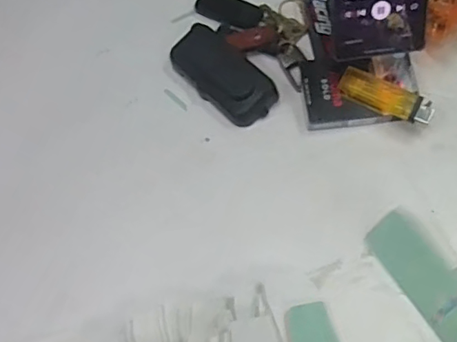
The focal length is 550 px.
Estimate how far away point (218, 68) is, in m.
0.48
